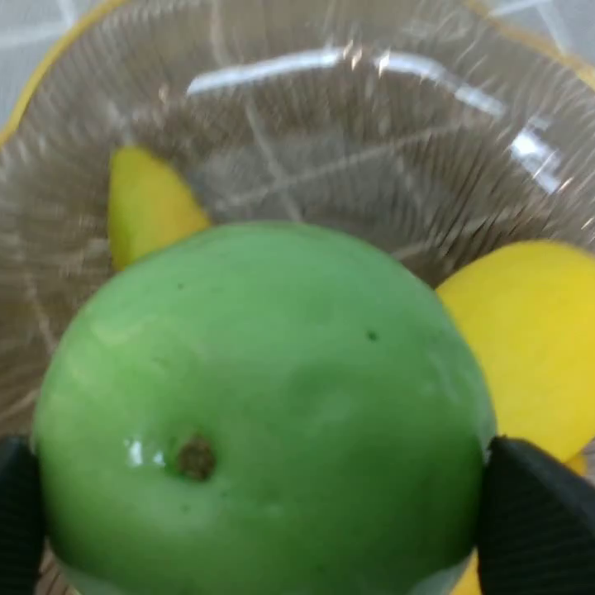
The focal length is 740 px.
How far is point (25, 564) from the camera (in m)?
0.109
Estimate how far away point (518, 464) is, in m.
0.104
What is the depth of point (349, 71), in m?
0.264
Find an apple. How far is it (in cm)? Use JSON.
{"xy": [264, 416], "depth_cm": 8.9}
